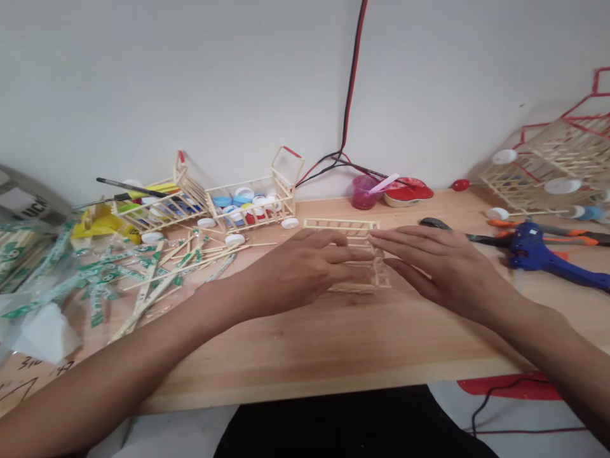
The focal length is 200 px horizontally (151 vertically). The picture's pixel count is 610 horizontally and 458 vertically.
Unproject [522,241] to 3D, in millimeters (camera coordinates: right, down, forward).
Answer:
(325, 24, 319)

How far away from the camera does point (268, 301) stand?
0.162m

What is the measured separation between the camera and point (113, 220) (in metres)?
0.342

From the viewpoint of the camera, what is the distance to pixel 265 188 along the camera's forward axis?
1.296 feet

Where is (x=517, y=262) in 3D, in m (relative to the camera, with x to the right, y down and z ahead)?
(0.308, 0.064, 0.309)

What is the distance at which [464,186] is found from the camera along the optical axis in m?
0.444

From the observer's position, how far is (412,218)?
0.407 metres

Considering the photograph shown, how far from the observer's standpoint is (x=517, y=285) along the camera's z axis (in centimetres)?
29.5

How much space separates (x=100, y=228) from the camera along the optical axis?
0.322 meters

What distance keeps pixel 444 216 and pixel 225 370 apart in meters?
0.474

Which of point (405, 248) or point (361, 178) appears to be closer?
point (405, 248)

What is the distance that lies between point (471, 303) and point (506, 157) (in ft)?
1.181

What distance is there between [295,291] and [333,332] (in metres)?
0.139

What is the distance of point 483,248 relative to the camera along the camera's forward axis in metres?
0.349

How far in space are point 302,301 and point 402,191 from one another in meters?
0.389

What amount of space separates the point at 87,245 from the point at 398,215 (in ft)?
1.875

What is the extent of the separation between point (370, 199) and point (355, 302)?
0.250 metres

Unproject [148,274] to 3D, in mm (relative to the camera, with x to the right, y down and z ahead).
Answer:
(-247, 94, 304)

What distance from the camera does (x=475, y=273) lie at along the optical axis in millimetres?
187
